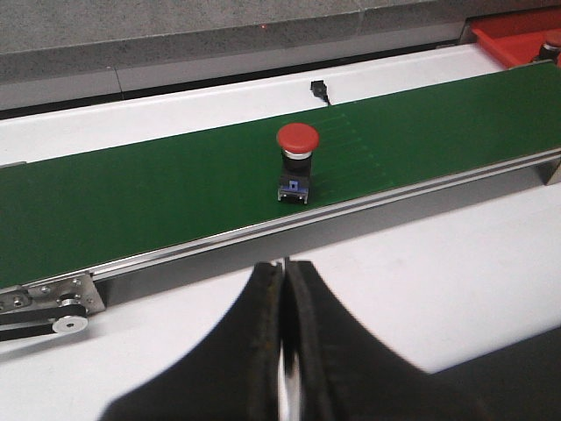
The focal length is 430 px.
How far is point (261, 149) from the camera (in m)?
0.47
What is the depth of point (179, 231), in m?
0.40
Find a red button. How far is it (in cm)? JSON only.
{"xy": [299, 138], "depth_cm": 38.0}
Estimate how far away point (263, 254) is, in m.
0.47
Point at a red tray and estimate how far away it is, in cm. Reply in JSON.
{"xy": [513, 37], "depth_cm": 79.6}
